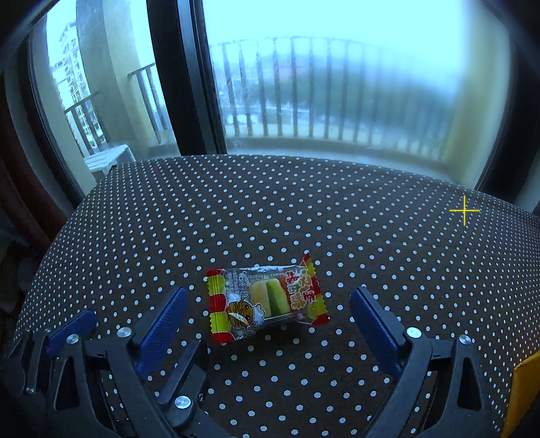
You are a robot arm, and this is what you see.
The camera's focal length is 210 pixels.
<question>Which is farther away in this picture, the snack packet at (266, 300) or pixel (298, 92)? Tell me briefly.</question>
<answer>Looks like pixel (298, 92).</answer>
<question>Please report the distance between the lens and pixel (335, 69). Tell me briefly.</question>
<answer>Approximately 27.3 cm.</answer>
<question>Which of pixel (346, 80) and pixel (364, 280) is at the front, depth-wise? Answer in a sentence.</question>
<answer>That would be pixel (364, 280).</answer>
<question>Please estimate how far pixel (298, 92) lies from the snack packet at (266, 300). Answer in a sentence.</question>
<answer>It's about 37.2 cm.</answer>
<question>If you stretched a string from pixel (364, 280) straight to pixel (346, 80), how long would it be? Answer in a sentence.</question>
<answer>It comes to 35.3 cm.</answer>
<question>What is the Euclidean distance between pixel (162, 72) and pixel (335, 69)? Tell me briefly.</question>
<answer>Approximately 29.8 cm.</answer>
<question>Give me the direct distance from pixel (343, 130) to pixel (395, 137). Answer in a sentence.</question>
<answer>I'd say 11.4 cm.</answer>
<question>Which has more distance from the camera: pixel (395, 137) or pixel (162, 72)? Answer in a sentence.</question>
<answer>It's pixel (395, 137).</answer>
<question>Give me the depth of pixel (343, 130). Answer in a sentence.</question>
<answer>It's 36.7 cm away.</answer>
